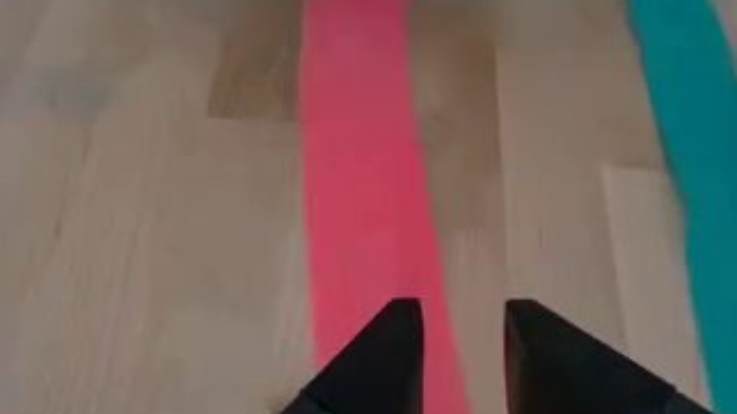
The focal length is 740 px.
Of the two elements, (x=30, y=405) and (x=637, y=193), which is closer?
(x=30, y=405)

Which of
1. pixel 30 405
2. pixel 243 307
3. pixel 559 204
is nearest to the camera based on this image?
pixel 30 405

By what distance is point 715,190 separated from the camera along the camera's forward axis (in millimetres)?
326

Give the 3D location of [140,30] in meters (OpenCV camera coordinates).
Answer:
(-0.110, -0.085, 0.362)

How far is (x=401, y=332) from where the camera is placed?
9.3 cm

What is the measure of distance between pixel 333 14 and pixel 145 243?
15.8 cm

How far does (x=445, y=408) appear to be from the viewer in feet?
0.85

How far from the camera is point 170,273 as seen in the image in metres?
0.28

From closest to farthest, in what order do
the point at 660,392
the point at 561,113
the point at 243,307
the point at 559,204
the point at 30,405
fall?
the point at 660,392
the point at 30,405
the point at 243,307
the point at 559,204
the point at 561,113

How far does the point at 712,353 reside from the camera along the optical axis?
27.9cm

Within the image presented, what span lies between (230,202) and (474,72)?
13.8 centimetres

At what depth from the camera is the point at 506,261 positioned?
29.8cm

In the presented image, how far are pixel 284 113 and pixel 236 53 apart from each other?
4.5 centimetres

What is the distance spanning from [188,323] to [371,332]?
0.19 metres

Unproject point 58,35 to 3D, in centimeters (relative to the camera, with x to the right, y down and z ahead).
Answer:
(-14.7, -8.2, 35.7)

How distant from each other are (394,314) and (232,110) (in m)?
0.25

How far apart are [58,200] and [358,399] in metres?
0.26

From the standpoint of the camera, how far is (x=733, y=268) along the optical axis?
0.30 metres

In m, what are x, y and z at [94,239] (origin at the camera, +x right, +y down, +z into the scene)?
(-0.106, 0.013, 0.291)

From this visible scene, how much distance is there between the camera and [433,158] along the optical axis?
12.89 inches

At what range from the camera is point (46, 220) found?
29.5 centimetres

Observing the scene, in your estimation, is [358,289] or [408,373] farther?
[358,289]
